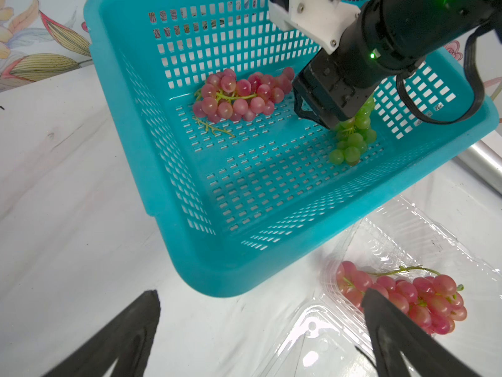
Operator: Is the teal basket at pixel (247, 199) positioned to the left or right of the gripper in this frame?
Robot: Left
Operator: fingertips to the silver metal cylinder, forward component along the gripper's pointing direction only? I need it in mm. No need to be exact.
Robot: 226 millimetres
Operator: Still short of the teal basket after the jaws advance 300 millimetres straight ahead?
Robot: No
Operator: Is the target, the silver metal cylinder, left or right of where the fingers are?
Robot: Right
